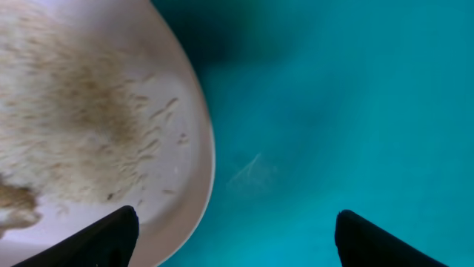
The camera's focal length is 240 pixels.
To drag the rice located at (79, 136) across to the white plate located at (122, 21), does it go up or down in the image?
up
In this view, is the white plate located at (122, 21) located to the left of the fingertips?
yes
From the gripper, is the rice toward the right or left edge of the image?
left
